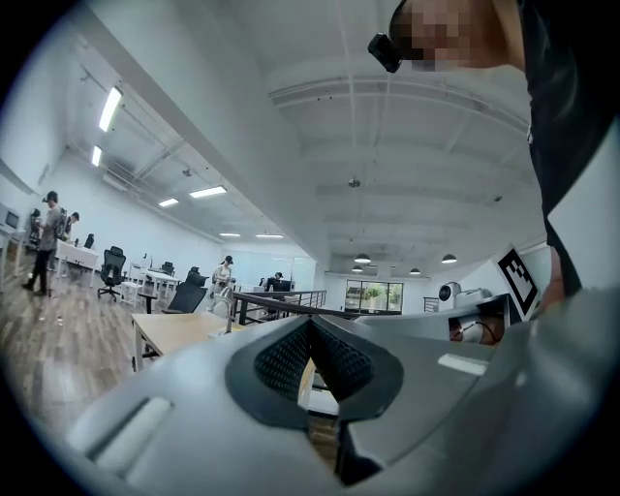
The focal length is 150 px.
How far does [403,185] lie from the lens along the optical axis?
2.877 m

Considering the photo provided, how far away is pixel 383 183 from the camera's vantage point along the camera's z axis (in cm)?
298.2

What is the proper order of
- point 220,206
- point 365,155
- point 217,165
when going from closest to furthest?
point 217,165 → point 365,155 → point 220,206

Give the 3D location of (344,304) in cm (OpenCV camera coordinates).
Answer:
(153.7, 272.0, 623.6)

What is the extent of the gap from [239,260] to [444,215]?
7571 mm

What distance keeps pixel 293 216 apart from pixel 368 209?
2.532m

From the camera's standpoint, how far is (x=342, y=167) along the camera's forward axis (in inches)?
109.38

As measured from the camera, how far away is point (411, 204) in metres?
3.409

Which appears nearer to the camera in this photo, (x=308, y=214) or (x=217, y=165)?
(x=217, y=165)

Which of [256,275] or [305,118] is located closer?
[305,118]

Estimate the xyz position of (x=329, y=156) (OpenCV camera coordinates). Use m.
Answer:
(0.372, -1.680, 2.529)

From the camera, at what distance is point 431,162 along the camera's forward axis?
2.082 meters

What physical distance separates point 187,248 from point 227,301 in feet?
20.277

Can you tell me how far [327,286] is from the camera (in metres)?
6.685

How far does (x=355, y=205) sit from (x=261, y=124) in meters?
3.252

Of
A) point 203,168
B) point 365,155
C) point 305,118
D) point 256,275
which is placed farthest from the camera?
point 256,275

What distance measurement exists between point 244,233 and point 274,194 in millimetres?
4723

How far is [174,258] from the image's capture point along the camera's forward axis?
13.937 feet

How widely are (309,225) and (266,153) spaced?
7.111 feet

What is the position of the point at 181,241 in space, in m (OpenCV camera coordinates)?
(-4.874, -0.107, 4.502)

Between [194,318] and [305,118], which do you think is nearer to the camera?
[194,318]

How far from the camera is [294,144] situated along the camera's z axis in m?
2.201

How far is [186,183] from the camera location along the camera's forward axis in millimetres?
3242
